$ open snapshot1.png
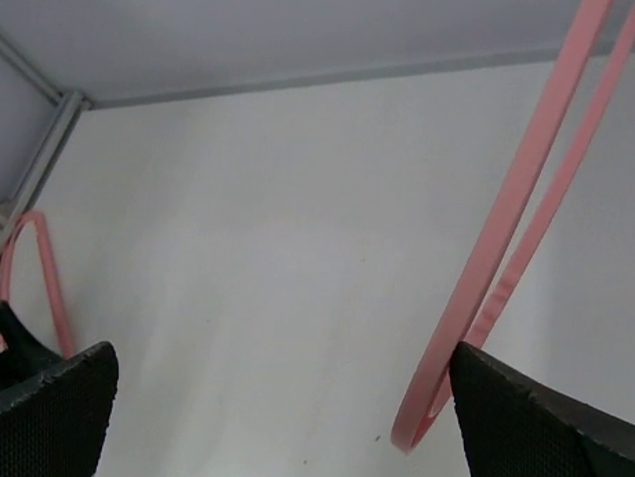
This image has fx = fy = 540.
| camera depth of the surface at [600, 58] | 63 centimetres. |
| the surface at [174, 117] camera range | 88 centimetres. |
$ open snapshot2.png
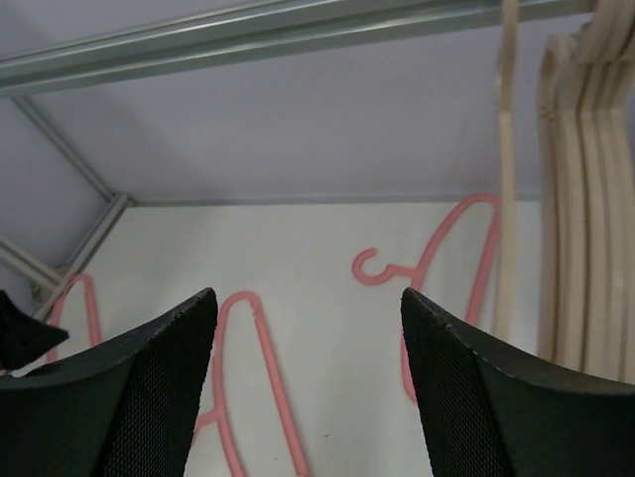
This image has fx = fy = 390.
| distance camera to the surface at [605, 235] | 22 centimetres. |
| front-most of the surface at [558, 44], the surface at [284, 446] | The surface at [558, 44]. |
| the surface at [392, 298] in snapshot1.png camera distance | 57 centimetres. |
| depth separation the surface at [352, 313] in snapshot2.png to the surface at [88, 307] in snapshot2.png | 18 centimetres. |
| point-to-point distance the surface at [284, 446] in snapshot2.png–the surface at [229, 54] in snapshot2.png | 51 centimetres. |
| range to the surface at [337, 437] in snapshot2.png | 54 centimetres. |
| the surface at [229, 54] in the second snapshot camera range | 28 centimetres. |
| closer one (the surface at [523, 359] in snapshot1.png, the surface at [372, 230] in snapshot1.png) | The surface at [523, 359] in snapshot1.png. |
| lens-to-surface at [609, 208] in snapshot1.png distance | 53 centimetres. |
